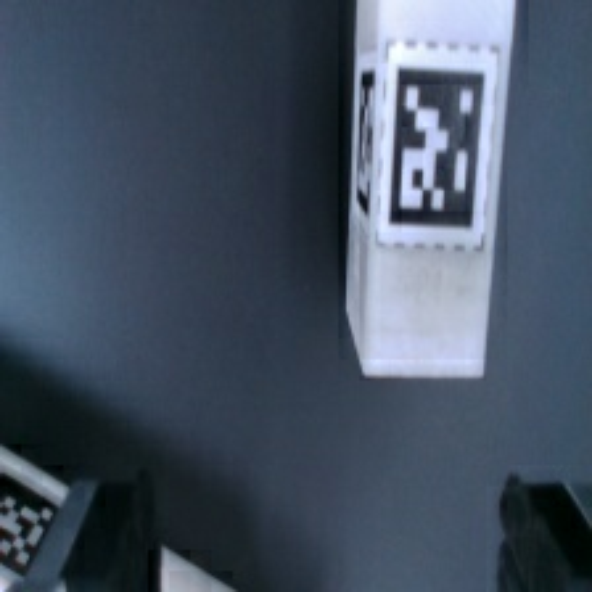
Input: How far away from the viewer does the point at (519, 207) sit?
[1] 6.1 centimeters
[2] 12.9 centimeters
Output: 2
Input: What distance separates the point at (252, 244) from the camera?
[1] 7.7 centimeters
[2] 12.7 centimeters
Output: 2
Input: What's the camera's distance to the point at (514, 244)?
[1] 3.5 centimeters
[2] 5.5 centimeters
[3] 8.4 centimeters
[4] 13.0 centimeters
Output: 4
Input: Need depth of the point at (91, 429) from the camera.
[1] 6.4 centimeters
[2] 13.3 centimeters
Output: 2
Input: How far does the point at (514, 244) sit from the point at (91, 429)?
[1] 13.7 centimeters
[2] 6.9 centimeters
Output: 1
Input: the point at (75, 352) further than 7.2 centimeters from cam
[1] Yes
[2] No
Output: 1
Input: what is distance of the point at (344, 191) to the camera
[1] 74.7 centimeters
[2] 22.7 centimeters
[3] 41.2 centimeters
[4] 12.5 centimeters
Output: 4
